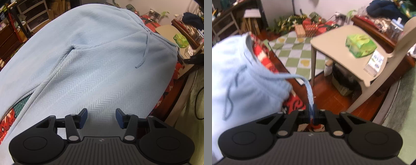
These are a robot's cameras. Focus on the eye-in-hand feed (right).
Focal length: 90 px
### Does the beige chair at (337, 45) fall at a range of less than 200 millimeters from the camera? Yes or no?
No.

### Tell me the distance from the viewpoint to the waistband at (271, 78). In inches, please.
6.9 inches.

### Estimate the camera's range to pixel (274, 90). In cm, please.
17.2 centimeters.

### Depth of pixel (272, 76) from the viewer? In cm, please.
17.5 centimeters.

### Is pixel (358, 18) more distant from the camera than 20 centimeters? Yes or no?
Yes.

